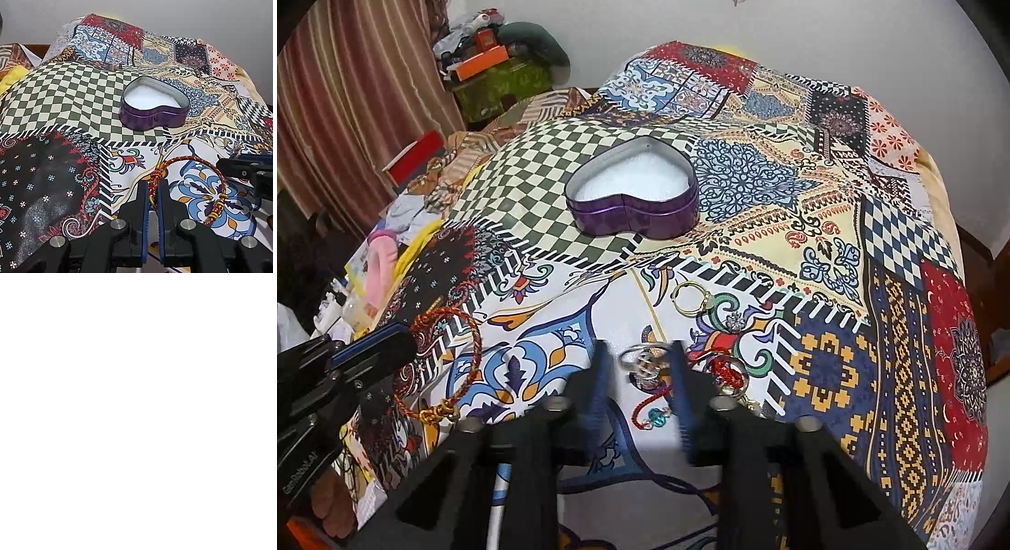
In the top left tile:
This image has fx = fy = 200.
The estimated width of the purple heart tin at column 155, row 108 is 0.10 m.
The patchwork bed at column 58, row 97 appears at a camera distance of 0.25 m.
